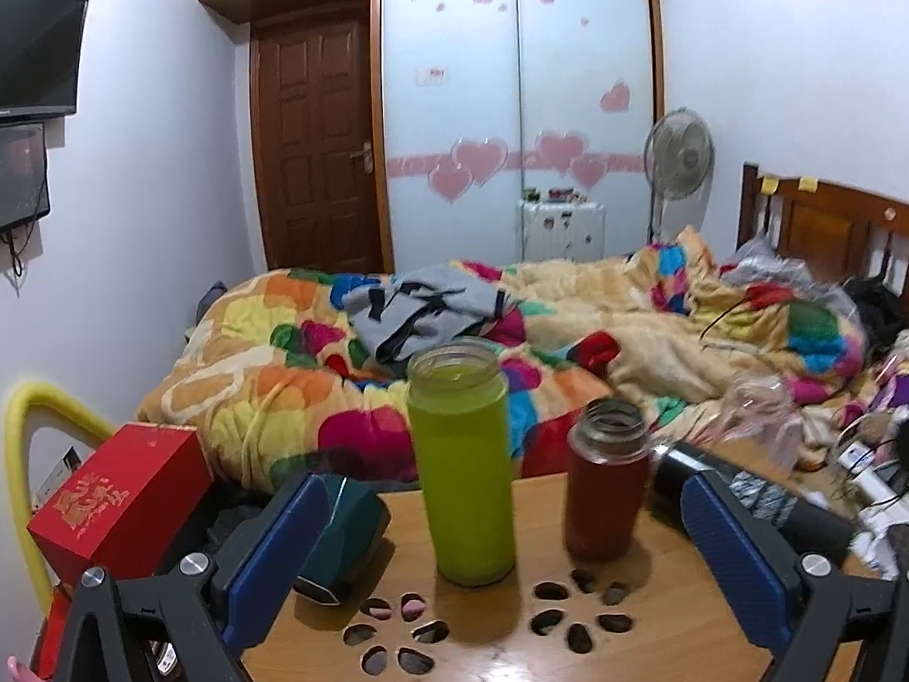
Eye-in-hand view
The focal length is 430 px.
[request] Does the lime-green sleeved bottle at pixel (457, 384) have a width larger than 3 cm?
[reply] yes
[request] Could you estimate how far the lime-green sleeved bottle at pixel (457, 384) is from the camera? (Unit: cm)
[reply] 23.3
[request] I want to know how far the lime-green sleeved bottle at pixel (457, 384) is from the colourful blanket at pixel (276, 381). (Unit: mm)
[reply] 461
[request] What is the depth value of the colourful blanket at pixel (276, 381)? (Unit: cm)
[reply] 56.8
